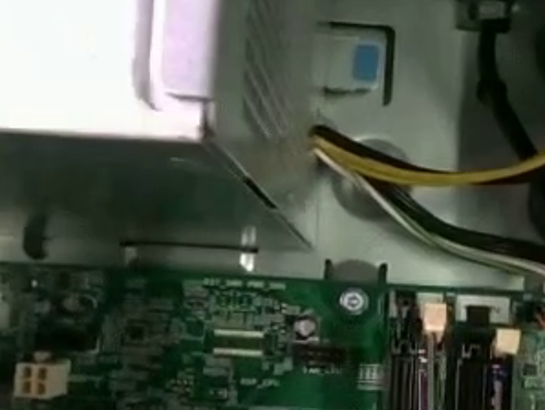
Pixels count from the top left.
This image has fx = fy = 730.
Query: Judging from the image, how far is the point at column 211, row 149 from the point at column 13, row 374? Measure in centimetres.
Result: About 16.7 centimetres
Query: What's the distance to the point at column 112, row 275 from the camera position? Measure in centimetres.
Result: About 23.1 centimetres
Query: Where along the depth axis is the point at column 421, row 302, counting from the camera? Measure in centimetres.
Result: About 21.4 centimetres
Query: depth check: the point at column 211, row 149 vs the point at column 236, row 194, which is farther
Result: The point at column 236, row 194
